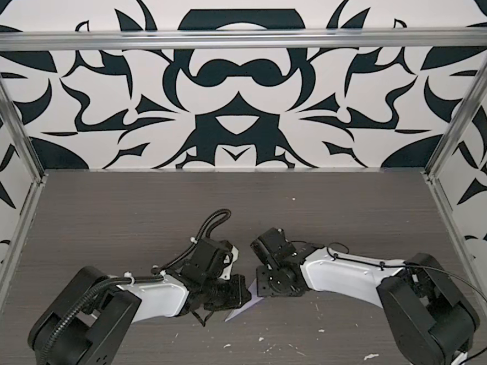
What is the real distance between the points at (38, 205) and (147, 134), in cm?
37.6
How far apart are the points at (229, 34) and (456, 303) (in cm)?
72.4
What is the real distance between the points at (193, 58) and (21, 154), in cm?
57.4
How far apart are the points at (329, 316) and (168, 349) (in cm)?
36.9
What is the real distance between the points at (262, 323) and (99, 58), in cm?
73.8
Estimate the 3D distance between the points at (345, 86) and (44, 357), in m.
0.940
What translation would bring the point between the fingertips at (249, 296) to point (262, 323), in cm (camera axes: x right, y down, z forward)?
2.9, 5.7, -1.6
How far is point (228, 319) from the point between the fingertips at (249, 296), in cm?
6.9
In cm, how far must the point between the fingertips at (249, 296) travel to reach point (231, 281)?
10.6
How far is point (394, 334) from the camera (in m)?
0.543
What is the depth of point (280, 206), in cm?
120.5
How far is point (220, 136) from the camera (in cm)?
118.7
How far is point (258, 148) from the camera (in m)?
1.241
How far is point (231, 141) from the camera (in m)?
1.206
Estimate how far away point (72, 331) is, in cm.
50.6
